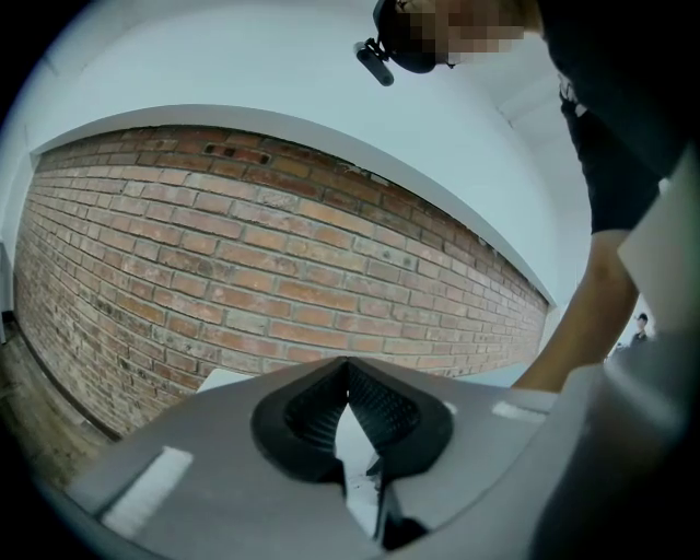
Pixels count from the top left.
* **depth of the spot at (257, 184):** 37.4 centimeters.
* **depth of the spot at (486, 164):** 49.1 centimeters.
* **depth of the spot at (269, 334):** 39.2 centimeters.
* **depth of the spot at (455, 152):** 42.4 centimeters.
